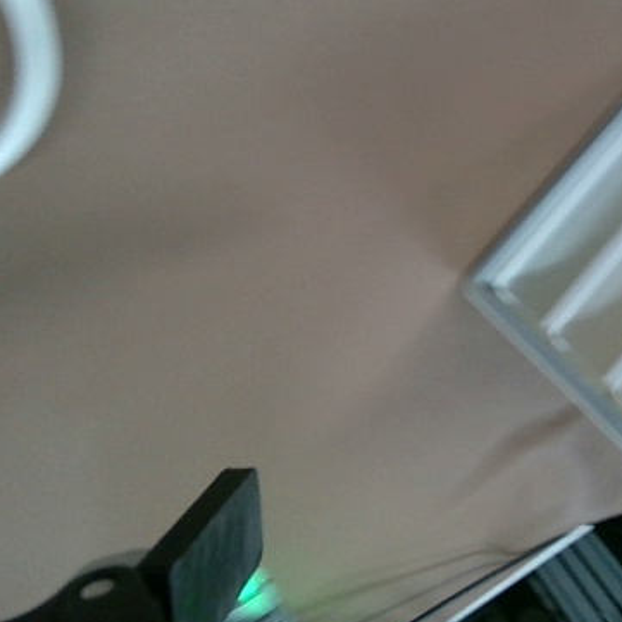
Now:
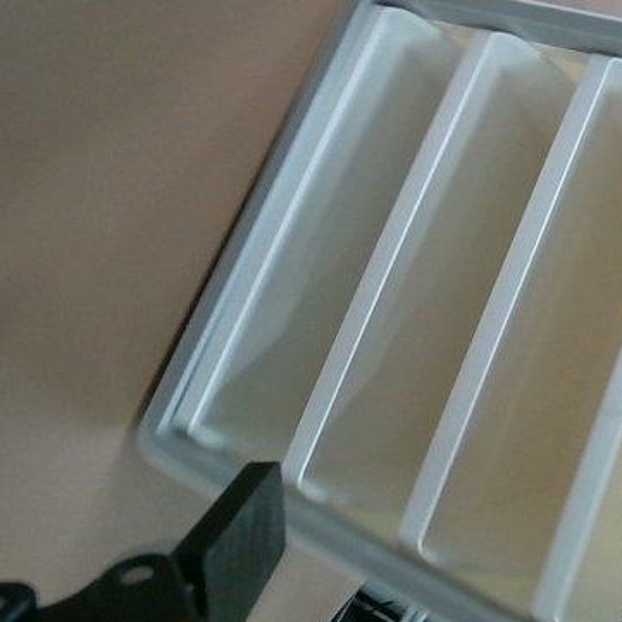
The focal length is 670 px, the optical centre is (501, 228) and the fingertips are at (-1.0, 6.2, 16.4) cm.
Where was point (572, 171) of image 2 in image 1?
out of view
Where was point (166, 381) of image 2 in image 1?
[489, 253]
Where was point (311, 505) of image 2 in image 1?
[554, 350]
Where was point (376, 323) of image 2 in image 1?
out of view
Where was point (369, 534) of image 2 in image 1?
[585, 375]
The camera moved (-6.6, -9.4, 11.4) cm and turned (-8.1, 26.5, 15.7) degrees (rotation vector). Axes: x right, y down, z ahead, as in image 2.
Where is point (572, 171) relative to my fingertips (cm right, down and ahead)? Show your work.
Match in image 1: out of view, so can't triangulate
Depth ≈ 33.3 cm
Right of the camera = (x − centre x) × depth / focal length = (572 − 501) × 33.3 / 670 = 3.5 cm
Down from the camera = (y − centre y) × depth / focal length = (171 − 228) × 33.3 / 670 = -2.8 cm
From the fingertips = (right, down, depth) − fingertips = (3.5, -2.8, 33.3) − (-1.0, 6.2, 16.4) = (4.5, -9.0, 16.9) cm
Between the fingers? no
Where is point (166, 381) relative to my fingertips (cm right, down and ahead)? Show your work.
Match in image 1: (489, 253)
Lens distortion: small
Without the rotation = (489, 253) rotated by (8.1, -26.5, -15.7) degrees = (149, 204)
Parallax in y = 204 − 381 = -177 px
Pixels from centre = 204 − 228 = -24 px
Depth = (focal length × move down − pixels from centre × move ahead) / parallax = (670 × (-9.4) − (-24) × 11.4) / (-177) = (-6298 − (-273.6)) / (-177) = -6024.4 / (-177) = 34.0 cm
Right of the camera ≈ -17.1 cm
Down from the camera ≈ 7.9 cm
From the fingertips = (right, down, depth) − fingertips = (-17.1, 7.9, 34.0) − (-1.0, 6.2, 16.4) = (-16.1, 1.7, 17.6) cm
Between the fingers? no
